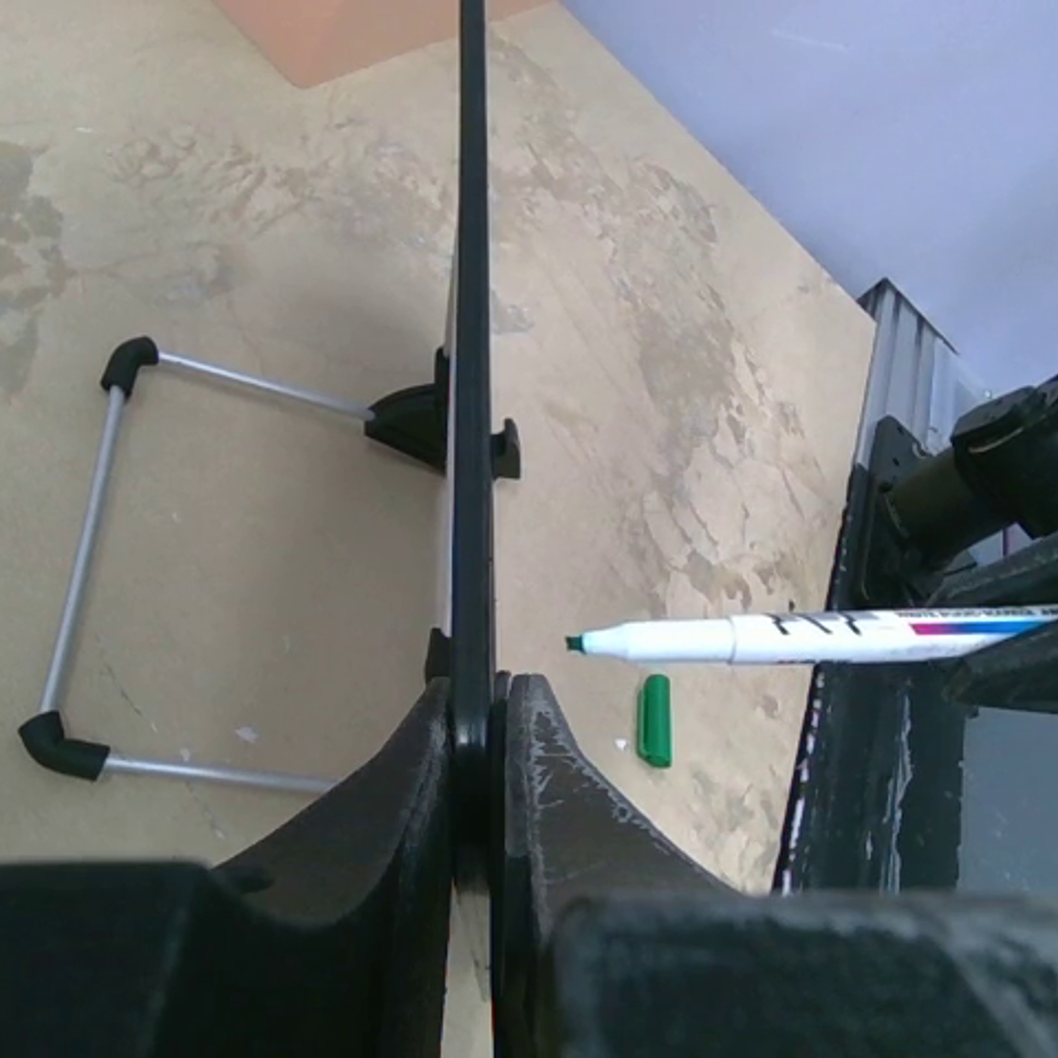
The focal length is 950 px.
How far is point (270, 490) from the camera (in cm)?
36.1
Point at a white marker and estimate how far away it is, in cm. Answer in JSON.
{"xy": [865, 638], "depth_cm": 18.6}
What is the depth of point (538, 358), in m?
0.499
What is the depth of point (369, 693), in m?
0.347
